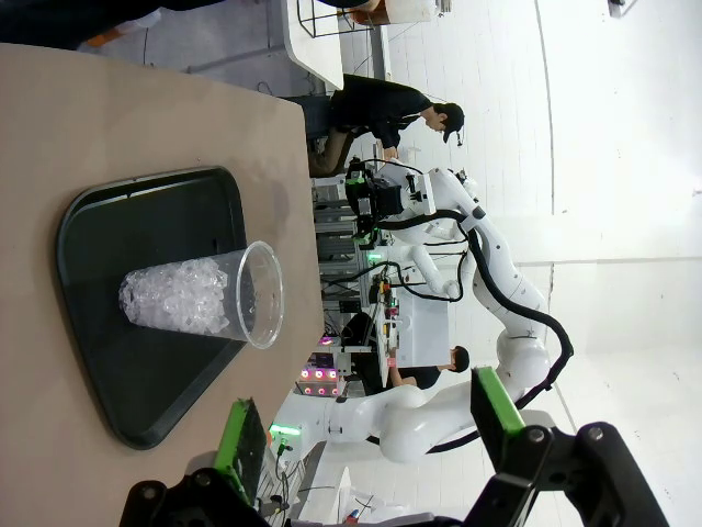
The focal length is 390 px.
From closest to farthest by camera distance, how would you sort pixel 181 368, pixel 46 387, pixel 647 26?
1. pixel 46 387
2. pixel 181 368
3. pixel 647 26

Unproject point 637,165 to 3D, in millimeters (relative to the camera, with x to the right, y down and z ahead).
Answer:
(2544, -1107, 2898)

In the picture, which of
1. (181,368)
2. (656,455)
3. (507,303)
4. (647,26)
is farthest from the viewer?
(647,26)

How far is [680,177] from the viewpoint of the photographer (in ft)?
9.178

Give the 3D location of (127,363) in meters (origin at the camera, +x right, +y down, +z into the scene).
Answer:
(-0.238, 0.080, 0.351)

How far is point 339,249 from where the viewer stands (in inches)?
113.70

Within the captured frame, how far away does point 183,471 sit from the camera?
43.0 centimetres

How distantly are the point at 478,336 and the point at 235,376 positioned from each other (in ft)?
11.825

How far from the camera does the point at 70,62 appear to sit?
9.38 inches

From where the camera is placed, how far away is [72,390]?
10.88 inches

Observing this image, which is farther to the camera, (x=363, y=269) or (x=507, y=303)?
(x=363, y=269)

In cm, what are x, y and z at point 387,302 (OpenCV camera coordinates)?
(20.0, 12.6, 295.5)

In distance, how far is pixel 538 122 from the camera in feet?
10.019

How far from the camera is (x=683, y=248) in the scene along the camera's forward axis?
2989 mm

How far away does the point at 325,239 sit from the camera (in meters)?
2.916

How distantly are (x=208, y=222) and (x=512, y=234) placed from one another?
10.982 ft

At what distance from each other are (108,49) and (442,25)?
2.965 meters

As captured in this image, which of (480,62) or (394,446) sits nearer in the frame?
(394,446)

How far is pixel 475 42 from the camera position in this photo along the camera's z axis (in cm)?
298.4

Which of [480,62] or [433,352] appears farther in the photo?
[480,62]

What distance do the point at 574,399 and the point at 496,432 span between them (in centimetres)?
359.1

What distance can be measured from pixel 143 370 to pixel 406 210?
0.570m

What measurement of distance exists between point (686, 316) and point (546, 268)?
177.2 centimetres
